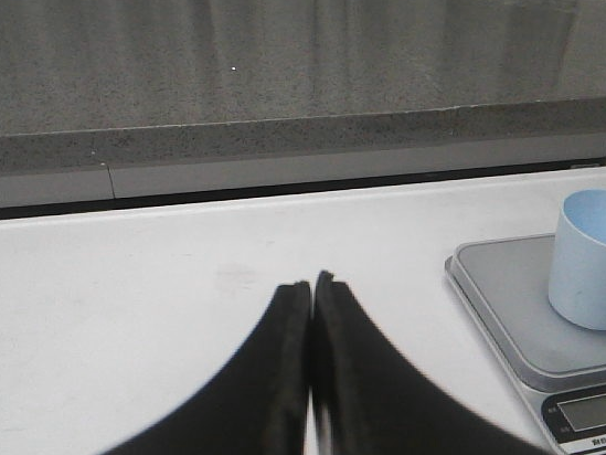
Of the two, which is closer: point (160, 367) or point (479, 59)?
point (160, 367)

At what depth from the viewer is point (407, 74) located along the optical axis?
0.655 meters

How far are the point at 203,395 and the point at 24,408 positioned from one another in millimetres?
379

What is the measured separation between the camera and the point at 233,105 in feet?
1.896

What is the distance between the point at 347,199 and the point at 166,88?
24.2 cm

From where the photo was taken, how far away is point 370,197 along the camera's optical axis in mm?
606

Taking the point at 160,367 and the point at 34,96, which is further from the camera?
the point at 34,96

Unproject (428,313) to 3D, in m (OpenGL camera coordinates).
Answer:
(0.107, -0.072, -0.464)

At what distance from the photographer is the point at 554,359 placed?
0.377 metres

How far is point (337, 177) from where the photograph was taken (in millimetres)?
615

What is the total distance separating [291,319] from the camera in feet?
0.342

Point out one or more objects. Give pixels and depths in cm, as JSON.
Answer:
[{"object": "cup", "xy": [603, 257], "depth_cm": 34.6}]

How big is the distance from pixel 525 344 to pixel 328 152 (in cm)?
29.1

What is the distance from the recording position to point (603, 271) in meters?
0.353

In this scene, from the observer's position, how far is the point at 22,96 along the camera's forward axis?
23.43 inches

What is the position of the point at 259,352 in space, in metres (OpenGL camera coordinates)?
(-0.007, -0.020, -0.091)

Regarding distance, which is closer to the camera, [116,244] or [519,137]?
[116,244]

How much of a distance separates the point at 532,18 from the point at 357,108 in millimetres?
482
